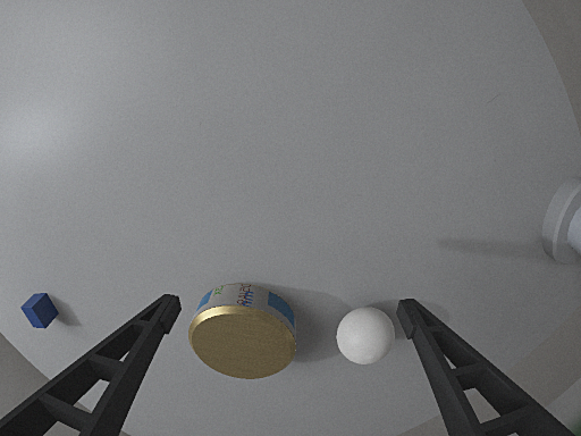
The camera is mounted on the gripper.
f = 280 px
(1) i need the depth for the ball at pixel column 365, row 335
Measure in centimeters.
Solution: 18.5 centimeters
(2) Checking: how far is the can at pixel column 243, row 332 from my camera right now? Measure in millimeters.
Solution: 188 millimeters
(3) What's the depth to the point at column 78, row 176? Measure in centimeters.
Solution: 18.1 centimeters
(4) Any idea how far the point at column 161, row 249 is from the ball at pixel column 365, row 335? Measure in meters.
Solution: 0.166 meters
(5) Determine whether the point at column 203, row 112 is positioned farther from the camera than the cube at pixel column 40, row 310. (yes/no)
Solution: no
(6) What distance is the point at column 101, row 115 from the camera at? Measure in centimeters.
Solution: 16.4 centimeters
